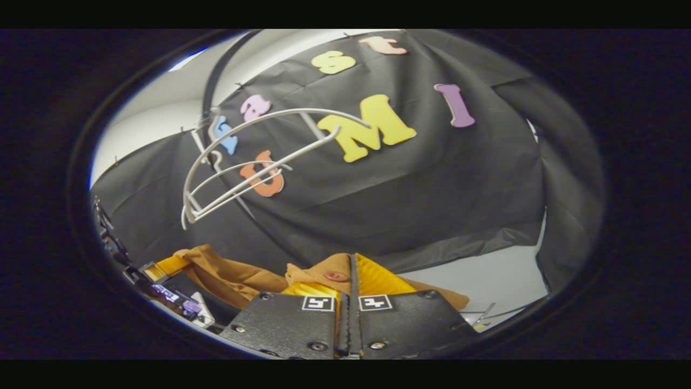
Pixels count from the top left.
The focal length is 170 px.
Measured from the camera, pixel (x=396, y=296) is 7 cm away.
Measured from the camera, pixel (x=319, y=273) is 11 cm away.
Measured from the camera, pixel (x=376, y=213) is 91 cm away.
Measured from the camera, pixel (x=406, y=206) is 86 cm away.
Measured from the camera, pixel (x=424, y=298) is 7 cm away.
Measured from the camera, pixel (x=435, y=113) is 48 cm away.
